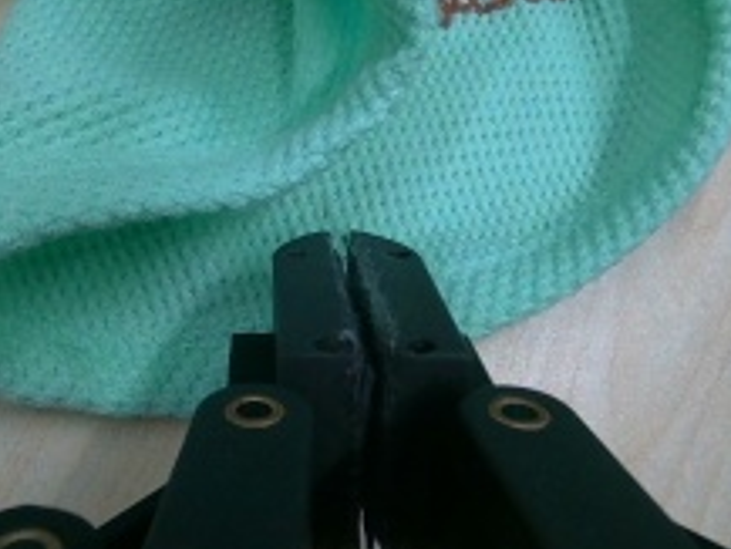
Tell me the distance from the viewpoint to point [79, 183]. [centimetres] It's roughly 8.7 cm from the lens.
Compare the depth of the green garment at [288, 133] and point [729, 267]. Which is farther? Point [729, 267] lies farther out.
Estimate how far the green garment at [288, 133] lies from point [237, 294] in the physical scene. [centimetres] 2.4 cm
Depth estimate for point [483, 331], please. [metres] Depth: 0.108 m.
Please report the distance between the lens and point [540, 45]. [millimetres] Estimated at 137 mm.
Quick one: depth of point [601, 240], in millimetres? Estimated at 127 mm.
